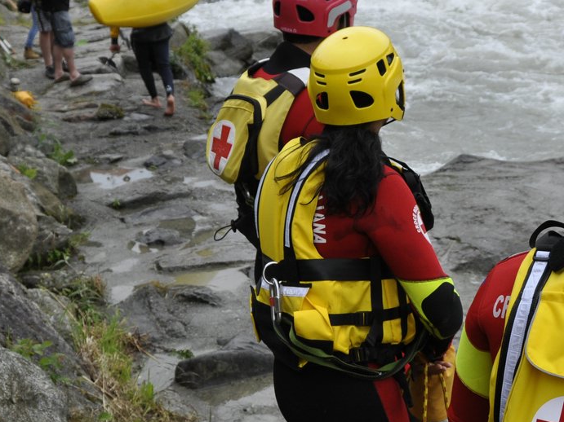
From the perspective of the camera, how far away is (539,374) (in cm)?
170

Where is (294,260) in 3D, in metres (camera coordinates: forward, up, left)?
(2.47, -0.13, -0.03)

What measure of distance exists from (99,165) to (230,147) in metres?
5.74

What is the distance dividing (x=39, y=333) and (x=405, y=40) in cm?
1330

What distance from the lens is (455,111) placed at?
11.8 meters

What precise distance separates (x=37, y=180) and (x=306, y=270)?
16.8ft

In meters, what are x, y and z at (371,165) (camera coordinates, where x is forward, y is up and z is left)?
(2.41, 0.12, -0.23)

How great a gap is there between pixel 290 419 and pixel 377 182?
2.46 feet

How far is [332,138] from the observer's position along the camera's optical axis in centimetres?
250

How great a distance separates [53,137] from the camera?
9105 mm

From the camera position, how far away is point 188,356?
500 cm

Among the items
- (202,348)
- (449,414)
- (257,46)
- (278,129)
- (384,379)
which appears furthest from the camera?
(257,46)

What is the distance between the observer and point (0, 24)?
1503cm

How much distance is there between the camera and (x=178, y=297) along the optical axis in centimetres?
571

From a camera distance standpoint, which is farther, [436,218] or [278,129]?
[436,218]

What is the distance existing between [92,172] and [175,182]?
0.85 m

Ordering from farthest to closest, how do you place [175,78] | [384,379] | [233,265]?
[175,78] > [233,265] > [384,379]

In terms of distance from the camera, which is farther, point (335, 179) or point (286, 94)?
point (286, 94)

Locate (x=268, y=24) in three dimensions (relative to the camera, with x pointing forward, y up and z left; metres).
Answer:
(15.90, 3.16, 0.23)

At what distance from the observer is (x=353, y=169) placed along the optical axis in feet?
7.88

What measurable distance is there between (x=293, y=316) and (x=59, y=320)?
2319mm

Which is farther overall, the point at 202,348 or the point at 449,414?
the point at 202,348

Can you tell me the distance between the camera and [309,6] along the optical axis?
3045 millimetres
